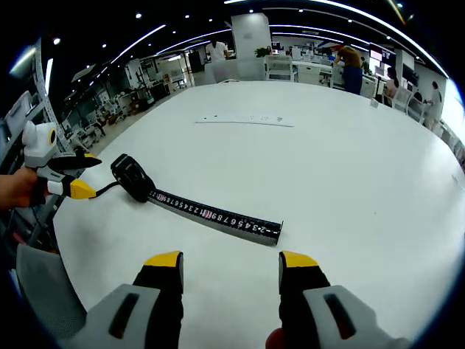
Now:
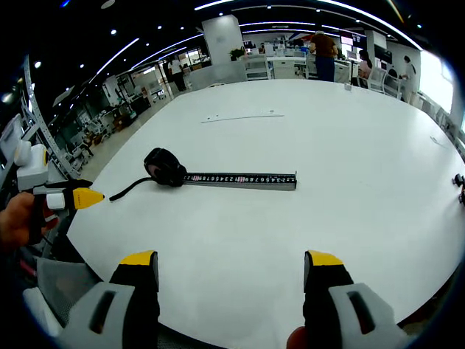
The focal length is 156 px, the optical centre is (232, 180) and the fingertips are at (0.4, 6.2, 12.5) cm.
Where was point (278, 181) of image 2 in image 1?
[253, 230]
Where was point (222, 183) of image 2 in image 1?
[184, 212]
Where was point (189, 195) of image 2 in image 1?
[151, 215]
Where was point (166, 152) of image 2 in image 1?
[131, 161]
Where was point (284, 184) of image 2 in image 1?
[262, 236]
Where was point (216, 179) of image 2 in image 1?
[179, 205]
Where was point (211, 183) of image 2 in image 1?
[174, 209]
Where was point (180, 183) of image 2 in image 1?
[145, 199]
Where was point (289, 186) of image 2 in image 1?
[268, 240]
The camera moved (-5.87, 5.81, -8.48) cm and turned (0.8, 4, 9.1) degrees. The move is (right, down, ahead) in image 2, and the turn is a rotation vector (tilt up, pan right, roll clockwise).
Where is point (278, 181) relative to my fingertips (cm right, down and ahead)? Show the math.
Match in image 1: (253, 230)
Lens distortion: small
With the camera's turn undone = (253, 230) rotated by (-0.8, -4, -9.1) degrees = (250, 229)
Shift in y = 229 − 181 = 48 px
Pixels from centre = 229 − 180 = 49 px
Depth = (focal length × move down − pixels from centre × move ahead) ÷ shift = (156 × 5.81 − 49 × (-8.48)) ÷ 48 = (906.36 − (-415.52)) ÷ 48 = 1321.88 ÷ 48 = 27.5 cm
Right of the camera ≈ 8.2 cm
Down from the camera ≈ 0.3 cm
From the fingertips = (right, down, depth) − fingertips = (8.2, 0.3, 27.5) − (0.4, 6.2, 12.5) = (7.8, -5.9, 15.0) cm
Is that point where the fingertips would close? no
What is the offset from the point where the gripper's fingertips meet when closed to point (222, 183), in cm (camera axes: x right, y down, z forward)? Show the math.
Match in image 1: (184, 212)
Lens distortion: small
With the camera's turn undone = (184, 212) rotated by (-0.8, -4, -9.1) degrees = (178, 223)
Shift in x = 178 − 222 = -44 px
Pixels from centre = 178 − 232 = -54 px
Depth = (focal length × move right − pixels from centre × move ahead) ÷ shift = (156 × (-5.87) − (-54) × (-8.48)) ÷ (-44) = (-915.72 − 457.92) ÷ (-44) = -1373.64 ÷ (-44) = 31.2 cm
Right of the camera = (x − centre x) × depth ÷ focal length = (222 − 232) × 31.2 ÷ 156 = -2.0 cm
Down from the camera = (y − centre y) × depth ÷ focal length = (183 − 180) × 31.2 ÷ 156 = 0.6 cm
From the fingertips = (right, down, depth) − fingertips = (-2.0, 0.6, 31.2) − (0.4, 6.2, 12.5) = (-2.4, -5.6, 18.7) cm
Is that point where the fingertips would close? no
